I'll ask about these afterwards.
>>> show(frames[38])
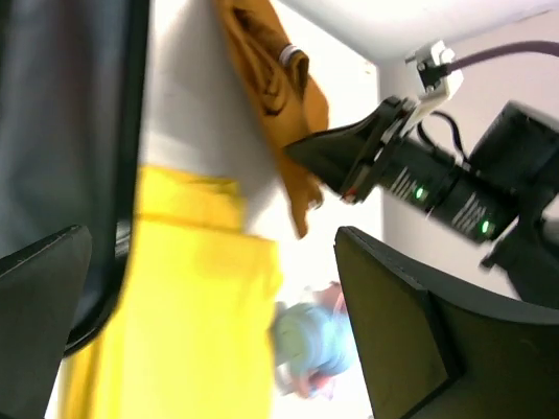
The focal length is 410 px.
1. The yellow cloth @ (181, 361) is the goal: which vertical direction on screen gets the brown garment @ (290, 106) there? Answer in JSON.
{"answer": "down"}
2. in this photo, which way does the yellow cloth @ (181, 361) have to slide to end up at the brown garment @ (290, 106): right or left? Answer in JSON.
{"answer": "right"}
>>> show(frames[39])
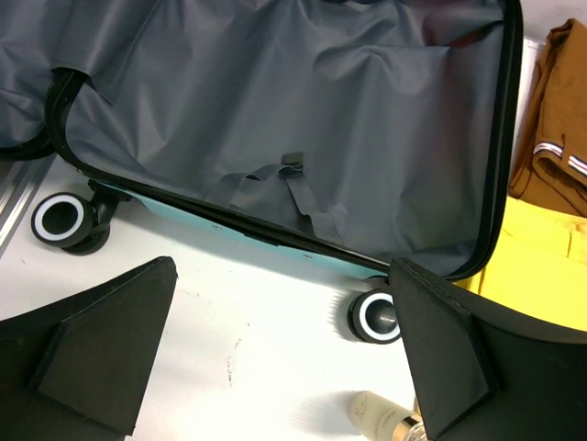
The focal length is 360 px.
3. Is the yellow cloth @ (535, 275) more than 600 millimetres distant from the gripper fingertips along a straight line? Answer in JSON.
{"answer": false}
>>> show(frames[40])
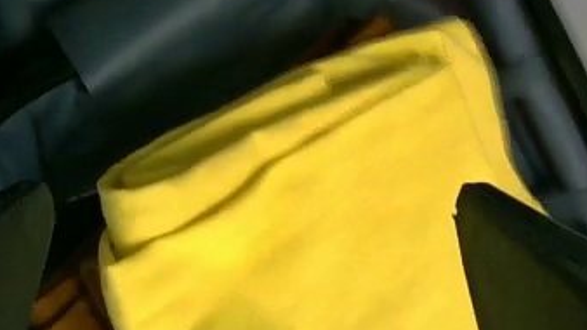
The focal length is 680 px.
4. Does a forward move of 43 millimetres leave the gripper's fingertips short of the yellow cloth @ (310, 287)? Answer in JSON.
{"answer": true}
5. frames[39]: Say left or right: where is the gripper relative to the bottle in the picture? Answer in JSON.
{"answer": "left"}
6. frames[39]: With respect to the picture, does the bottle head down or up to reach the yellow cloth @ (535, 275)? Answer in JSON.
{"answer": "up"}
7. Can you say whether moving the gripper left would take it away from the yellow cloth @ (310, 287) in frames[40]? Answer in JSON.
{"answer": true}
